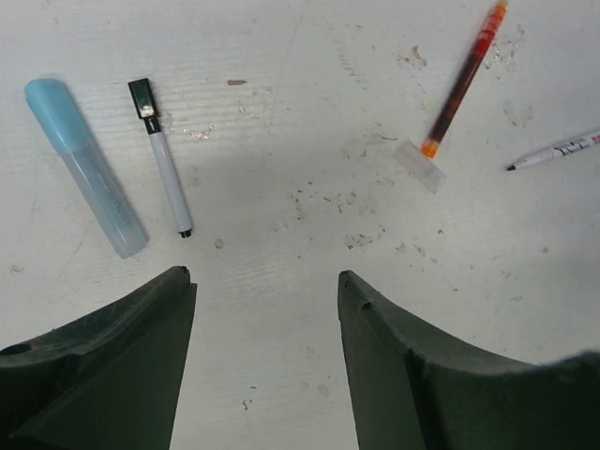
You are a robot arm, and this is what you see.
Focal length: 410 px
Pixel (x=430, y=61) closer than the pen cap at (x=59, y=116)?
No
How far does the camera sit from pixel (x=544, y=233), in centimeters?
33.2
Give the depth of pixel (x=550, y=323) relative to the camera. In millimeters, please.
351
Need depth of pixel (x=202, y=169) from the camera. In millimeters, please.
272
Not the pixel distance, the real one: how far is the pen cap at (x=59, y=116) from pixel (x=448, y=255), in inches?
11.3
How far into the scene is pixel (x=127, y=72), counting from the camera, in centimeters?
25.2
